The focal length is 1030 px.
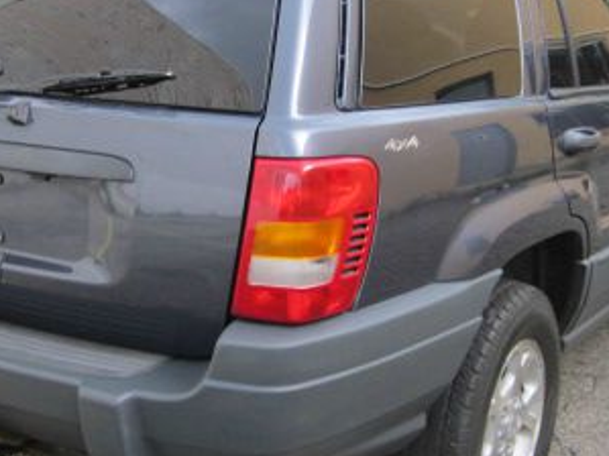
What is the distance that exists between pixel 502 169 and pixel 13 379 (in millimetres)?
1336

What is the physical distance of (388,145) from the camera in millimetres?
2308

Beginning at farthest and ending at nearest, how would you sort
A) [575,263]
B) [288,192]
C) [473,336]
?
[575,263], [473,336], [288,192]

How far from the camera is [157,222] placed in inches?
87.0

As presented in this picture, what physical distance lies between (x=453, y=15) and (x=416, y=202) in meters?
0.61

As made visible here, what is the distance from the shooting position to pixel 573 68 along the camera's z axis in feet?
10.8

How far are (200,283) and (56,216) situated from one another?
1.33 feet

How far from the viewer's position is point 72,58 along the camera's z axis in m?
2.41

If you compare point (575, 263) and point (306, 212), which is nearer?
point (306, 212)

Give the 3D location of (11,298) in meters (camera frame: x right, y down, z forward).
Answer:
(-0.70, 0.17, 2.44)

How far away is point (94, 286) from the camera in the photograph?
230 centimetres

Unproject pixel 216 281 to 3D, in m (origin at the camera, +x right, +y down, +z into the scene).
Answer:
(-0.19, 0.11, 2.19)

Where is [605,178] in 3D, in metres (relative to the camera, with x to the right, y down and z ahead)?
(0.99, -0.16, 3.38)

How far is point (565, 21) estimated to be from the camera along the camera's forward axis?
330cm

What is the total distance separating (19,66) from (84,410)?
85 centimetres

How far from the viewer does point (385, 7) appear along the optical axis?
8.10ft

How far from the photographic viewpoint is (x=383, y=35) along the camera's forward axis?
244cm

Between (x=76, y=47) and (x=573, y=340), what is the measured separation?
191cm

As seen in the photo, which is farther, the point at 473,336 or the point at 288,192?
the point at 473,336

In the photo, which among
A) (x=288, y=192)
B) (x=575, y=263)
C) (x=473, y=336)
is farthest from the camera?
(x=575, y=263)

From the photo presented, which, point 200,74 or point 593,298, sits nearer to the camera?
point 200,74

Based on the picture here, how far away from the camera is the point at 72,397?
7.33ft

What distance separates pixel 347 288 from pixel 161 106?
571 mm
